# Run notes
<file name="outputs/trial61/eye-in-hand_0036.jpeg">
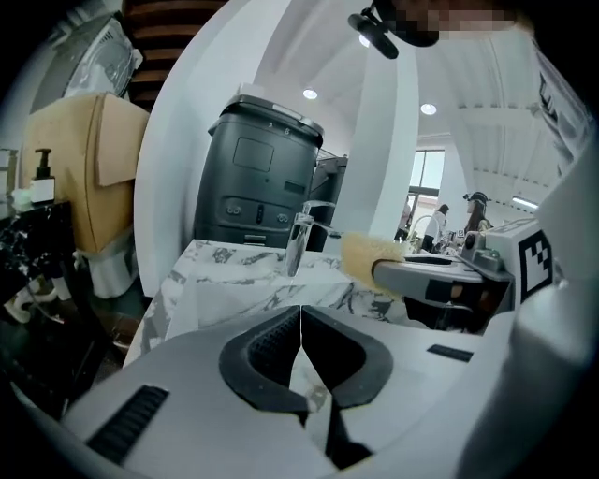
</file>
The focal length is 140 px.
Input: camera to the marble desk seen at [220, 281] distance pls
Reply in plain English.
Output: Estimated at 23.9 cm.
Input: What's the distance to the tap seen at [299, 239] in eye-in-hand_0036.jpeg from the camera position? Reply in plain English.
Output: The depth is 30.5 cm.
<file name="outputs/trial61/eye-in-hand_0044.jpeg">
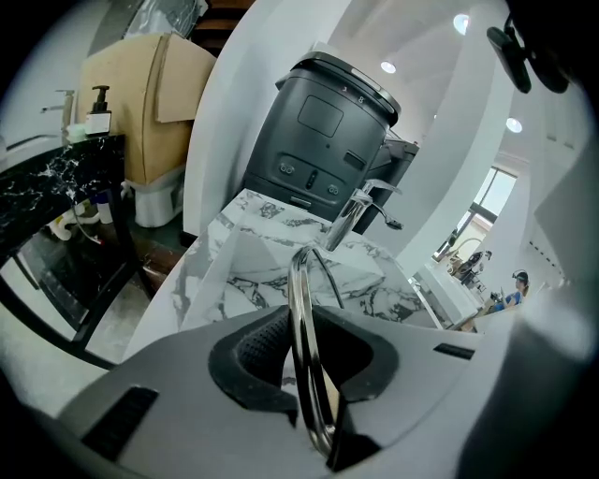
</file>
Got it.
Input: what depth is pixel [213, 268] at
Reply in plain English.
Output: About 13.4 cm from the camera.
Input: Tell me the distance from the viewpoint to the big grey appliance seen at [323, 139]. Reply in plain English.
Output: Roughly 51.0 cm.
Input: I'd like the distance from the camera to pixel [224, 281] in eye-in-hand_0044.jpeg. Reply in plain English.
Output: It's roughly 26.3 cm from the lens.
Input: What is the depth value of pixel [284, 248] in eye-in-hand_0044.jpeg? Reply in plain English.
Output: Around 27.4 cm.
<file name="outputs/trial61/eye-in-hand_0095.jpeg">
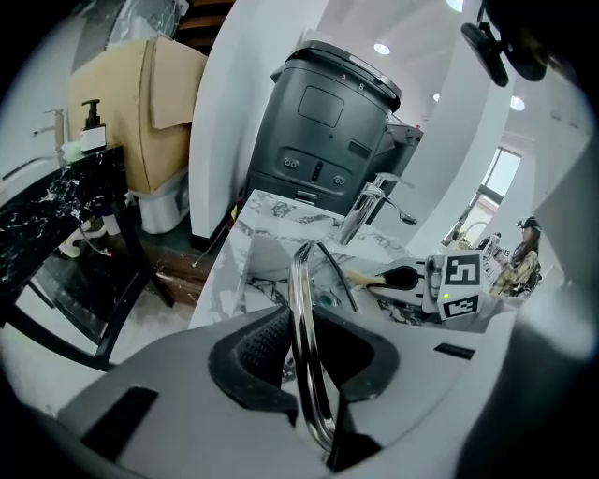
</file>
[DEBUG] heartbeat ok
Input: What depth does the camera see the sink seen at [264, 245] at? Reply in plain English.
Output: The camera is 27.2 cm from the sink seen at [264, 245].
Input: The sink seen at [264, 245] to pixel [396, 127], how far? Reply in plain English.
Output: The distance is about 114.1 cm.
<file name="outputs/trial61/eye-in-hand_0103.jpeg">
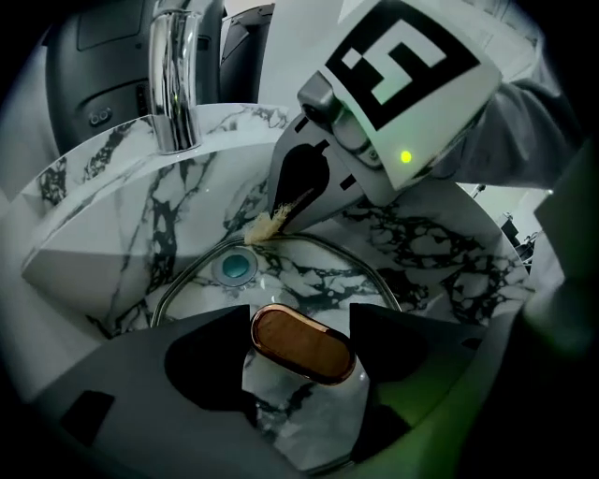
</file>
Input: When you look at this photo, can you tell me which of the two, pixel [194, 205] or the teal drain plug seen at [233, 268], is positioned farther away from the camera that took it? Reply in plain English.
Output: Farther: the teal drain plug seen at [233, 268]
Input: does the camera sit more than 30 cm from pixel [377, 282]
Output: no
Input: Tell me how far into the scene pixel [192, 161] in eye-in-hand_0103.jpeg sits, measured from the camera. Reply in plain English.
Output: Looks like 9.7 cm.
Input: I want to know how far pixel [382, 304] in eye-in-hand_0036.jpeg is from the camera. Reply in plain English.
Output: Somewhere near 30.6 cm.
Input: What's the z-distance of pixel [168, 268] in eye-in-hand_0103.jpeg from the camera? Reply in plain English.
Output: It's about 13.5 cm away.
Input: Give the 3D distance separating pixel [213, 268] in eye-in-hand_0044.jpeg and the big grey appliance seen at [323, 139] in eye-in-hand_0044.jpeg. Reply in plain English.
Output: 61.0 cm
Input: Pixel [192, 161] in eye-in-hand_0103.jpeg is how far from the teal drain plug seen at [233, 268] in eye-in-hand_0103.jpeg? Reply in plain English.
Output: Around 13.5 cm.
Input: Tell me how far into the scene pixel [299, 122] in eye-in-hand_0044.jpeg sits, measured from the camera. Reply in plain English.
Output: That's 47.1 cm.
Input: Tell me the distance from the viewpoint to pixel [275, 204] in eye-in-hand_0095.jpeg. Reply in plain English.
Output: Pixel [275, 204] in eye-in-hand_0095.jpeg sits about 30.6 cm away.
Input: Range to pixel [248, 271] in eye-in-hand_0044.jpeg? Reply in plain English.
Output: Looks like 30.8 cm.
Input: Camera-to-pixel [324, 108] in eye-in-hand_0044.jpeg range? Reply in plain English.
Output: Roughly 44.4 cm.
